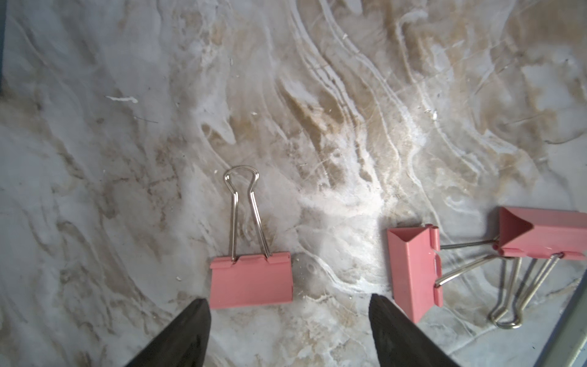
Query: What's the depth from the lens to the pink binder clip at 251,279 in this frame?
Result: 12.6 centimeters
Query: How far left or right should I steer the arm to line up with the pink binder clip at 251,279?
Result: left 2.3 centimeters
